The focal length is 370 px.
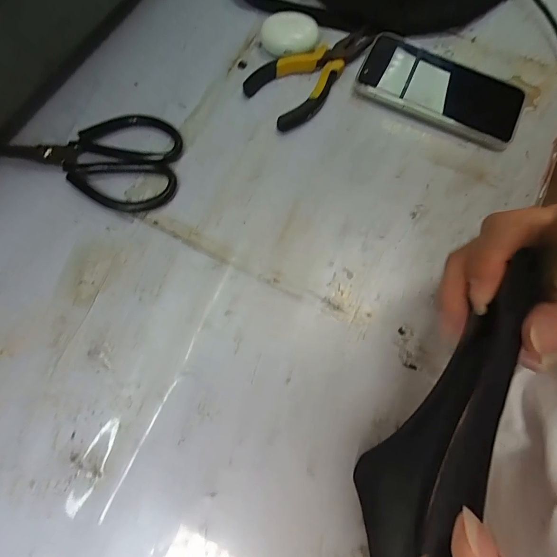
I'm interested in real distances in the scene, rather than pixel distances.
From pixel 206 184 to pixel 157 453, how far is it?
8.91 inches

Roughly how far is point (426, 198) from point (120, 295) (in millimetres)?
288

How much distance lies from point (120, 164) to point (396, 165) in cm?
25.9

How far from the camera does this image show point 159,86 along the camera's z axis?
1.218 ft

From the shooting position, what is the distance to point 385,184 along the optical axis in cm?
34.2

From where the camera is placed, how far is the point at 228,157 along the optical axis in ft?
1.147

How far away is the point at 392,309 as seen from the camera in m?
0.308

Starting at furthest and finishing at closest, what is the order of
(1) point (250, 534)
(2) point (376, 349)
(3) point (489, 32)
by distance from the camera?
(3) point (489, 32)
(2) point (376, 349)
(1) point (250, 534)

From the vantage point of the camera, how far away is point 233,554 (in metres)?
0.252

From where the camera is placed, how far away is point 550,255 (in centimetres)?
19.1

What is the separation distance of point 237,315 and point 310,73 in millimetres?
261

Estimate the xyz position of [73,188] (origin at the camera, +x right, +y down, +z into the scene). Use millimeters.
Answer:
(-182, -80, 325)

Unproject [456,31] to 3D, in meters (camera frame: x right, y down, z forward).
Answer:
(0.195, -0.272, 0.401)

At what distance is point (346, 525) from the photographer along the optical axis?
0.850 ft

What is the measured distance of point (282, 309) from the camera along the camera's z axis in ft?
1.002

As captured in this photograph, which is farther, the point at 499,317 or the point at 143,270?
the point at 143,270

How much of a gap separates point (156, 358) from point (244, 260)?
0.108m

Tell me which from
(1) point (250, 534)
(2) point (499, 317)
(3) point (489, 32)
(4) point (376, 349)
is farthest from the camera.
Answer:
(3) point (489, 32)

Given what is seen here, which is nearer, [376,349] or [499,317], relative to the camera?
[499,317]

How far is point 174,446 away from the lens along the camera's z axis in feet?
0.882

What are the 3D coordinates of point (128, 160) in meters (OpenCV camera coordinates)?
(-0.139, -0.110, 0.338)

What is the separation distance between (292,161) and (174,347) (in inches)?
7.97
